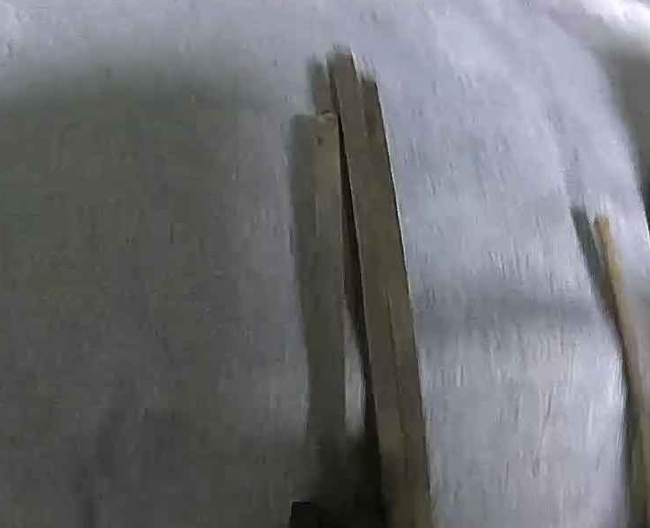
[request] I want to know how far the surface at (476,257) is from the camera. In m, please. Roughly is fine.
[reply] 0.15
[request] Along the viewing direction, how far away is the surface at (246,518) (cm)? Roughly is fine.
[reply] 11
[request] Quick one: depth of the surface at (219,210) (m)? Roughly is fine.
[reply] 0.13
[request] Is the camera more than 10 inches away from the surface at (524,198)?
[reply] no
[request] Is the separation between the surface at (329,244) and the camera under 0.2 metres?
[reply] yes
